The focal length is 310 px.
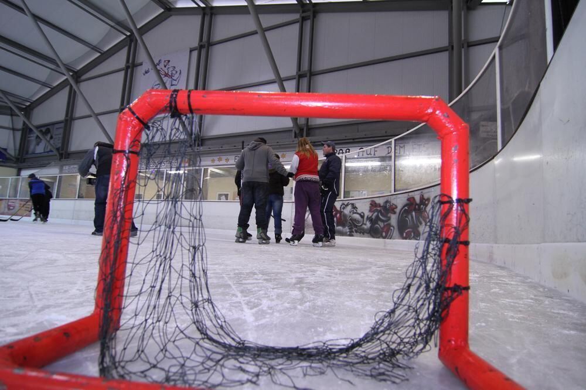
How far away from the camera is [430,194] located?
182 inches

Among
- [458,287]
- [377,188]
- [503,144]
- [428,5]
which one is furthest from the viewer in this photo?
[428,5]

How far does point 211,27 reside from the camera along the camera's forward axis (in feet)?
37.6

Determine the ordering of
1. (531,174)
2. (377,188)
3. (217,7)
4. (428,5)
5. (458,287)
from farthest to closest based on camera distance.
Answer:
(217,7)
(428,5)
(377,188)
(531,174)
(458,287)

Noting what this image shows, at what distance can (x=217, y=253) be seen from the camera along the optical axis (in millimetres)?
2777

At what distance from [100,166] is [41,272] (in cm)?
312

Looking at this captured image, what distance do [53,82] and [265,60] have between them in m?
11.9

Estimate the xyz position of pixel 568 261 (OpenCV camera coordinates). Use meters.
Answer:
(1.43, 0.35, 1.61)

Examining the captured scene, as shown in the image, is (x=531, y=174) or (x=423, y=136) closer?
(x=531, y=174)

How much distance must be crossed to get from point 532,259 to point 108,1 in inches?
567

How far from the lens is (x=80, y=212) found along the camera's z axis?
1130 cm

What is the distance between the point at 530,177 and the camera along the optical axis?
218cm

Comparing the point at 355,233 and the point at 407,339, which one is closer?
the point at 407,339

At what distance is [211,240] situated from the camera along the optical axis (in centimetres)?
484

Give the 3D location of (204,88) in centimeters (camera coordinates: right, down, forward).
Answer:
(-315, -378, 1103)

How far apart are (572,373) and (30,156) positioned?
21.2 metres

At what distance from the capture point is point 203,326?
0.93 metres

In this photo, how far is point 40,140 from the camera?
15844mm

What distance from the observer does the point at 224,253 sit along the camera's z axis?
9.34 feet

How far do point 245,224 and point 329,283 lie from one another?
8.35 feet

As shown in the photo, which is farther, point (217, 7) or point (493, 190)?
point (217, 7)

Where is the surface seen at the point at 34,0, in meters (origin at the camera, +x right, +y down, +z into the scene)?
(-8.90, -6.68, 10.68)

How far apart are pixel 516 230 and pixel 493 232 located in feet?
2.26
